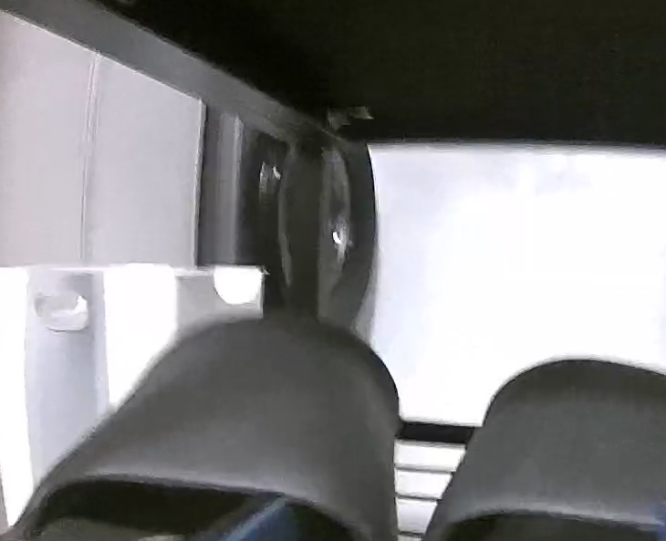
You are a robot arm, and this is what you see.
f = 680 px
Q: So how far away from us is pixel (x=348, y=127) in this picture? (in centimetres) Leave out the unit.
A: 40.1
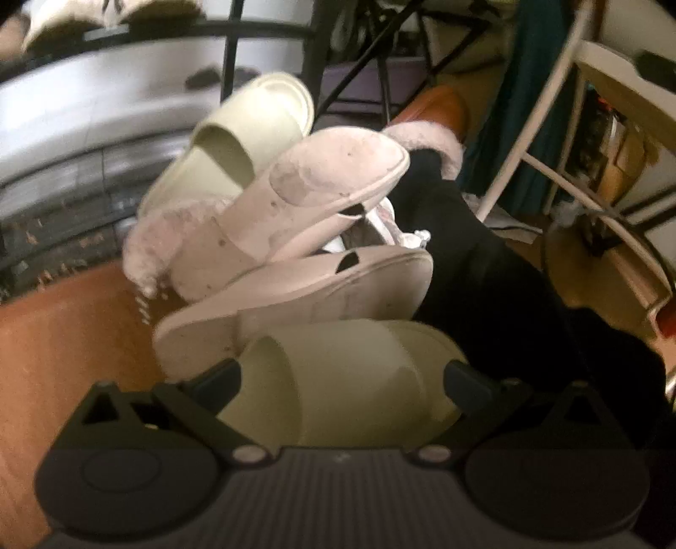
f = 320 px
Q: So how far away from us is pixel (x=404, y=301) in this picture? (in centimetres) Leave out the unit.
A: 27.4
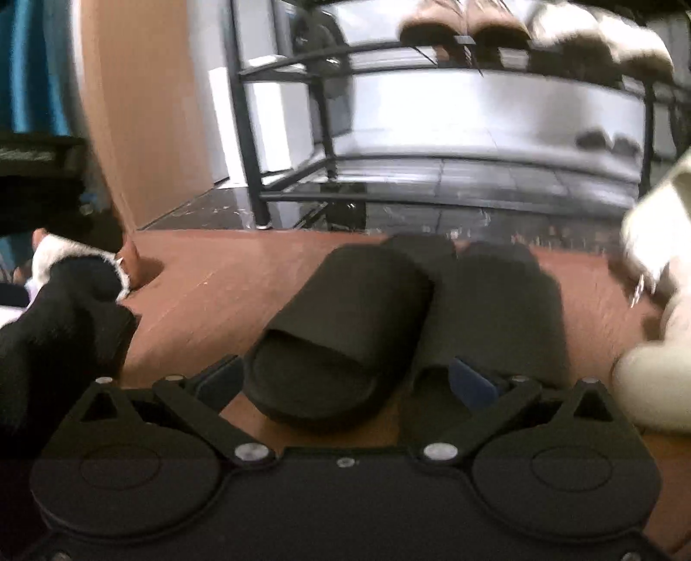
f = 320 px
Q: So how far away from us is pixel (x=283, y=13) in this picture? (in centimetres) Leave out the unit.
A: 95.0
